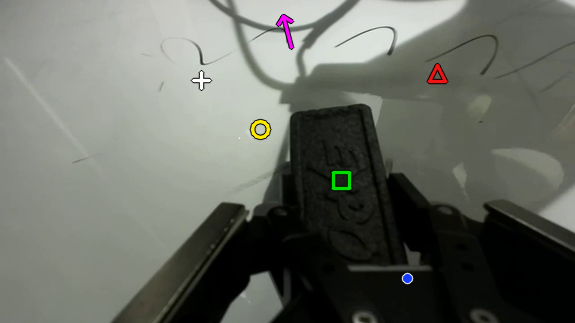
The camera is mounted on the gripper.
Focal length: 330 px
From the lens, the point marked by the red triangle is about 27 cm away.
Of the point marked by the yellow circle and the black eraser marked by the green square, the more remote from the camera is the point marked by the yellow circle.
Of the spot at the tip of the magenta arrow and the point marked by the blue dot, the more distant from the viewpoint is the spot at the tip of the magenta arrow.
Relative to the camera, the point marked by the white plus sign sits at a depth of 31 cm.
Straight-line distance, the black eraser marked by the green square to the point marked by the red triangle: 17 cm.
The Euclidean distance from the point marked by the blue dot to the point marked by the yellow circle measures 19 cm.
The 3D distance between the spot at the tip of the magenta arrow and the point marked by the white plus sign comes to 11 cm.
